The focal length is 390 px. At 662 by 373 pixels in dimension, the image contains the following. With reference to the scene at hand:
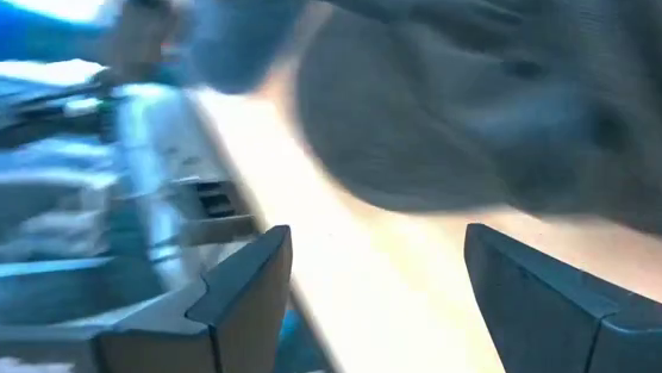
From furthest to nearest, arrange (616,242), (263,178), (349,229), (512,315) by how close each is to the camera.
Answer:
(263,178), (349,229), (616,242), (512,315)

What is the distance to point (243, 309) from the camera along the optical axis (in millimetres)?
68

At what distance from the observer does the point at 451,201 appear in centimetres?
18.1

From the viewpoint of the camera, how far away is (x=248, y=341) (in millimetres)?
71

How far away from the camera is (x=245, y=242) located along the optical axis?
31.2 cm

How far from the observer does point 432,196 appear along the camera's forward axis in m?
0.186

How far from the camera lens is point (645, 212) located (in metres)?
0.125

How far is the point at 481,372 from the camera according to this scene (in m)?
0.173

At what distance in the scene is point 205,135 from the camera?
0.402 m

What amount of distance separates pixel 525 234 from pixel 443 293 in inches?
2.03

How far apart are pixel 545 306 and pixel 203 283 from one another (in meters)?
0.063

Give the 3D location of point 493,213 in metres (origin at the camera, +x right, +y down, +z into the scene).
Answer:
(0.073, 0.012, 0.171)

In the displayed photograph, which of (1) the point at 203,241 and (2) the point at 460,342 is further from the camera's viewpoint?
(1) the point at 203,241

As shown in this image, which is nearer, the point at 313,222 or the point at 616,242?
the point at 616,242

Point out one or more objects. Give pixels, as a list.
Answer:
- hat (470, 109)

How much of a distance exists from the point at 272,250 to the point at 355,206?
154 millimetres

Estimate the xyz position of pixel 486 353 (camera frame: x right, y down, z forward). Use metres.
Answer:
(0.070, 0.075, 0.172)
